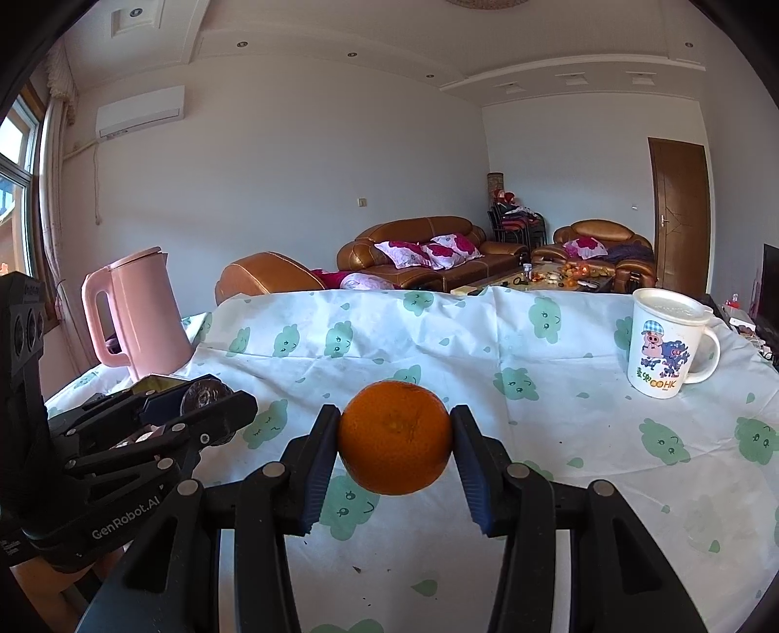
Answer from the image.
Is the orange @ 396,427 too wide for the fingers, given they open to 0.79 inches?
Yes.
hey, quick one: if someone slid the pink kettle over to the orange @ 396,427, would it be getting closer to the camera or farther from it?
closer
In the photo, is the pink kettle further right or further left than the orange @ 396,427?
left
